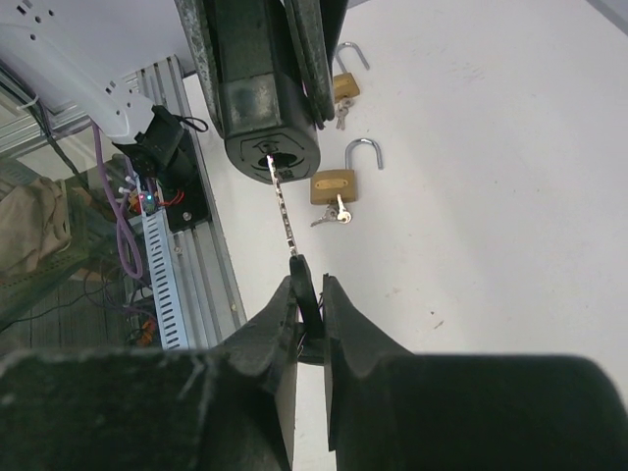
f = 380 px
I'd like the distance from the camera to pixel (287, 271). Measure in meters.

About 0.544 m

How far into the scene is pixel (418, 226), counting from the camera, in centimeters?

About 53.3 cm

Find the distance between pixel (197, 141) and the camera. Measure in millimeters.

About 674 mm

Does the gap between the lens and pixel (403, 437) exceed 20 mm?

Yep

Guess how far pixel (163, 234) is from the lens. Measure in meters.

About 0.613 m

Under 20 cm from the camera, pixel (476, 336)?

Nope

